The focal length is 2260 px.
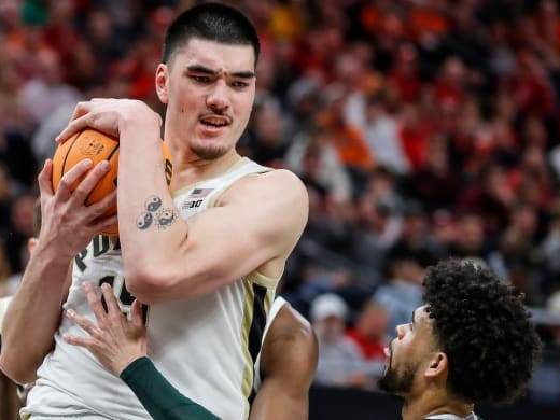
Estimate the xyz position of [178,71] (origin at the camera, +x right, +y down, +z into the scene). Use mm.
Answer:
(-318, -433, 7063)

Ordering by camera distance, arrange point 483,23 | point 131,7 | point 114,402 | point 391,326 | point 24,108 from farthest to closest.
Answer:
1. point 483,23
2. point 131,7
3. point 24,108
4. point 391,326
5. point 114,402

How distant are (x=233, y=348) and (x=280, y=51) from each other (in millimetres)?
16217

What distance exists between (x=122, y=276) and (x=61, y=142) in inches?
17.2

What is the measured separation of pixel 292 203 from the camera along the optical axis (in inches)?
266

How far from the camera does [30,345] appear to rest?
6.85 meters

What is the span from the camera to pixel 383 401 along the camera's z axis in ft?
45.5

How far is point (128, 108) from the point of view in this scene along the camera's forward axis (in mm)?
6462

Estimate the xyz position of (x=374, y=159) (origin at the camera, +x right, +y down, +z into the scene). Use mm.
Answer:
(923, -490, 22130)

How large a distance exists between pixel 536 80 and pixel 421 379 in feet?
61.9

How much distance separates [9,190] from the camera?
56.2 feet

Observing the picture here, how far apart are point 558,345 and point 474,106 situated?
29.5ft

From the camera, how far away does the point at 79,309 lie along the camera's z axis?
22.3ft

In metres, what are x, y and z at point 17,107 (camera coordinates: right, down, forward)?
(-2.23, -0.87, 19.16)

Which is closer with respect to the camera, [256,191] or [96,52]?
[256,191]

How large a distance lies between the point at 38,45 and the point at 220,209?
14.3m

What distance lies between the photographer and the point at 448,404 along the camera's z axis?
679 cm

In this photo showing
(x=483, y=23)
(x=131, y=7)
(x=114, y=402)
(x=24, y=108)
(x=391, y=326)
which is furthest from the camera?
(x=483, y=23)

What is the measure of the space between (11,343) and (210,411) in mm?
738

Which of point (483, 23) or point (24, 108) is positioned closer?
point (24, 108)

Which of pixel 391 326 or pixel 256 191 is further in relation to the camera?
pixel 391 326

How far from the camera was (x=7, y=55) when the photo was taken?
19.4 metres

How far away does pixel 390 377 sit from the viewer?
6.97 metres
